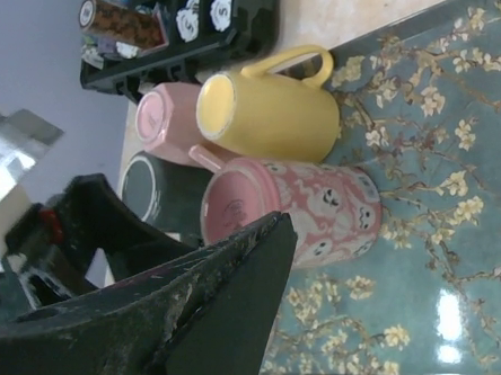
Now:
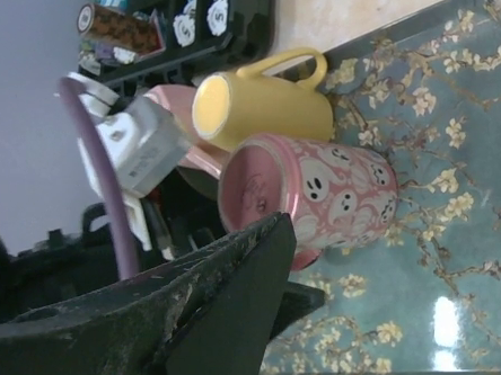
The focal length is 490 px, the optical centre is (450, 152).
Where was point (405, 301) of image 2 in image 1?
[413, 304]
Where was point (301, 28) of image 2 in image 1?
[307, 23]
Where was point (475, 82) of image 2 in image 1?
[486, 83]
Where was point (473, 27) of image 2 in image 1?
[483, 25]
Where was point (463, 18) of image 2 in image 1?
[473, 16]
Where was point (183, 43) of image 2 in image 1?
[186, 38]
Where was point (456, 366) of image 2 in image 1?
[465, 372]
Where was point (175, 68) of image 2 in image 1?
[178, 63]
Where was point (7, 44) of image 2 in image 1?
[9, 37]
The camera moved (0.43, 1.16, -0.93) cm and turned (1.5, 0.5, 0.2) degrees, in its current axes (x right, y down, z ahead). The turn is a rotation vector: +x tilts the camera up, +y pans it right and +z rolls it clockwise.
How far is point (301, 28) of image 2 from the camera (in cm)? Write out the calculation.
Same point in image 1: (307, 23)
Lens distortion: small
With the camera's turn undone = (307, 23) rotated by (-1.5, -0.5, -0.2) degrees = (303, 37)
Shift in y = 37 − 28 = 9 px, too small to triangulate
Depth by eye ≈ 52.2 cm
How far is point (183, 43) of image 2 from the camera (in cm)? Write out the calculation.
Same point in image 1: (186, 38)
Lens distortion: small
With the camera's turn undone = (186, 38) rotated by (-1.5, -0.5, -0.2) degrees = (182, 52)
Shift in y = 52 − 43 = 9 px, too small to triangulate
Depth by eye ≈ 54.5 cm
